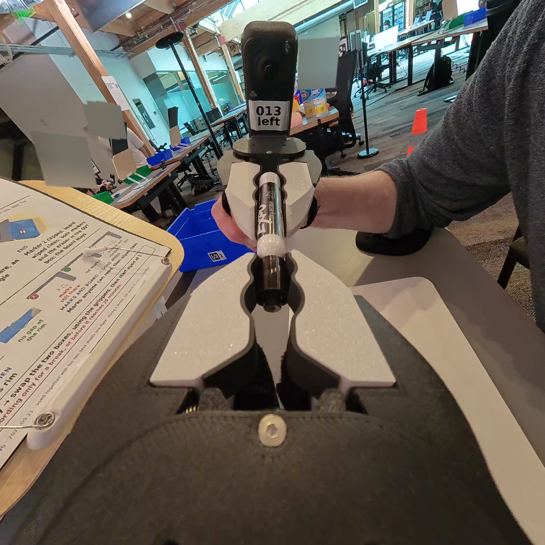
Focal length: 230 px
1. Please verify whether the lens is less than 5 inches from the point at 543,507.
no
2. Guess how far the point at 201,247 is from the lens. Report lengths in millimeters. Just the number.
557
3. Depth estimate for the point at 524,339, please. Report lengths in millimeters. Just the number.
261
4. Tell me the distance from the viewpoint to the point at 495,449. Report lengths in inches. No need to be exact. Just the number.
8
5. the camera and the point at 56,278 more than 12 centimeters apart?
yes
